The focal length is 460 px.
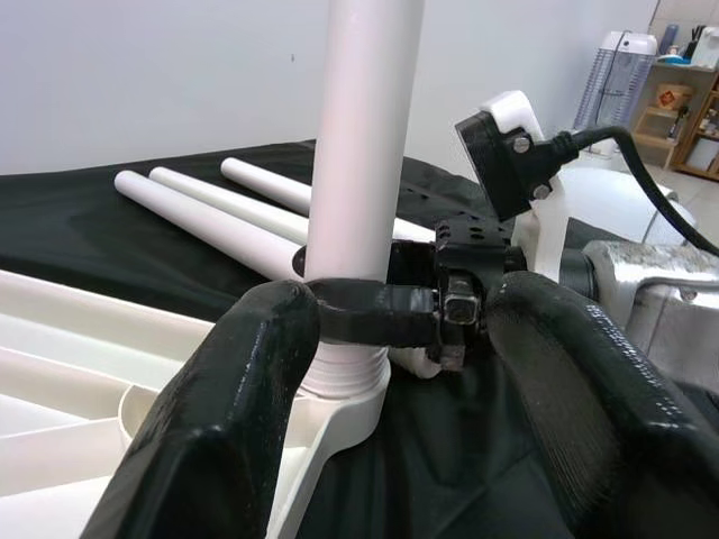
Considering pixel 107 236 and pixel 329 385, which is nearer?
pixel 329 385

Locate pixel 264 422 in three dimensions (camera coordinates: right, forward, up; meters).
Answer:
(-0.014, 0.065, -0.022)

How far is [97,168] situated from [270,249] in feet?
1.193

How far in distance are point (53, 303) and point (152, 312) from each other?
0.218 feet

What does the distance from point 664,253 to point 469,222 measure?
8.9 centimetres

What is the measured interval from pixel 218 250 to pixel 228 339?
35.7cm

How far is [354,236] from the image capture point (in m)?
0.199

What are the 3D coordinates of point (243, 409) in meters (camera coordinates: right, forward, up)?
(-0.016, 0.060, -0.019)

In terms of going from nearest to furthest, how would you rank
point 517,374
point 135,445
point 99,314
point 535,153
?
point 135,445 < point 517,374 < point 535,153 < point 99,314

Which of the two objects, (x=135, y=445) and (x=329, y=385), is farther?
(x=329, y=385)

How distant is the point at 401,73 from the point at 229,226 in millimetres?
234

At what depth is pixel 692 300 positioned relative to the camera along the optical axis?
0.190m

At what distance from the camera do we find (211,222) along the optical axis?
0.388 meters

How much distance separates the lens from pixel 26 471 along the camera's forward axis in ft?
0.605

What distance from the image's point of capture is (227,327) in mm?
74

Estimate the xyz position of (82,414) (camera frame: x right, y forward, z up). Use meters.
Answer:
(-0.136, 0.223, -0.072)

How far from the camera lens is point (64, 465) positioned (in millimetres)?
188

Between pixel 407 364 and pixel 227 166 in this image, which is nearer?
pixel 407 364

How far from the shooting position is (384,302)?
19.4 cm

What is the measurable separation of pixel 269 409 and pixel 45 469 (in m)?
0.178

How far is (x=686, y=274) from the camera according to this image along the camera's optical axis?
19.4cm

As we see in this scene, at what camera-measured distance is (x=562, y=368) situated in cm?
7.1

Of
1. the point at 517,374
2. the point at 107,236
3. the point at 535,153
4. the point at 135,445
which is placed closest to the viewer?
the point at 135,445
